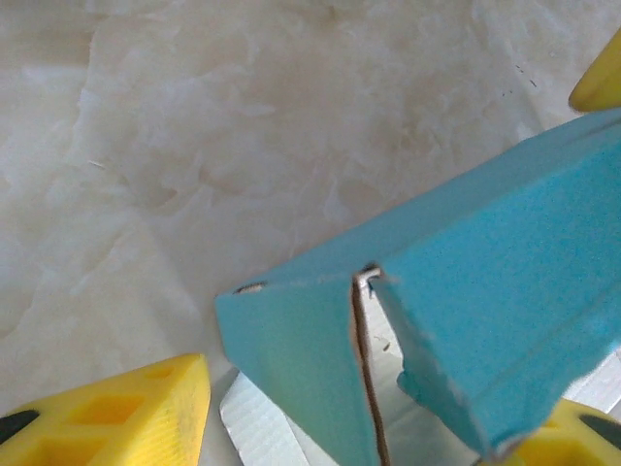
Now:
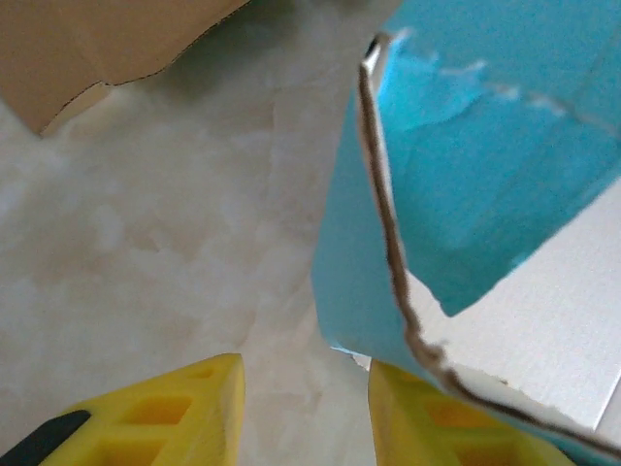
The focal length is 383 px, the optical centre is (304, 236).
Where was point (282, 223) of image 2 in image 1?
[85, 184]
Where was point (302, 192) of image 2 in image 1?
[116, 148]
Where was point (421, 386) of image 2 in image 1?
on the gripper
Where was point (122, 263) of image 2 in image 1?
out of view
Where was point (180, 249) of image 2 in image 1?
out of view
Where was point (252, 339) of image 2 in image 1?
[24, 327]
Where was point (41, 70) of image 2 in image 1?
out of view
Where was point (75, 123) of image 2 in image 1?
out of view
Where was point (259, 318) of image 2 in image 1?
[37, 301]
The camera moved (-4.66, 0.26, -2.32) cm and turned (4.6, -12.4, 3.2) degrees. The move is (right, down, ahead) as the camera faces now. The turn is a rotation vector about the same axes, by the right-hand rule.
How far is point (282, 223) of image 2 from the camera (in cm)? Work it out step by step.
In image 1: (85, 184)
Lens distortion: small
With the camera's turn undone = (85, 184) rotated by (-4.6, 12.4, -3.2) degrees = (184, 227)
Shift in x = 184 - 282 = -98 px
Pixels from centre = 184 - 304 = -120 px
Depth = (focal length × move right - pixels from centre × move ahead) / shift = (383 × (-4.66) - (-120) × (-2.32)) / (-98) = (-1784.78 - 278.4) / (-98) = -2063.18 / (-98) = 21.1 cm
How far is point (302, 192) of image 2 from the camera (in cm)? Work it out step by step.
In image 1: (116, 148)
Lens distortion: small
With the camera's turn undone = (116, 148) rotated by (-4.6, 12.4, -3.2) degrees = (209, 193)
Shift in x = 209 - 302 = -93 px
Pixels from centre = 209 - 304 = -95 px
Depth = (focal length × move right - pixels from centre × move ahead) / shift = (383 × (-4.66) - (-95) × (-2.32)) / (-93) = (-1784.78 - 220.4) / (-93) = -2005.18 / (-93) = 21.6 cm
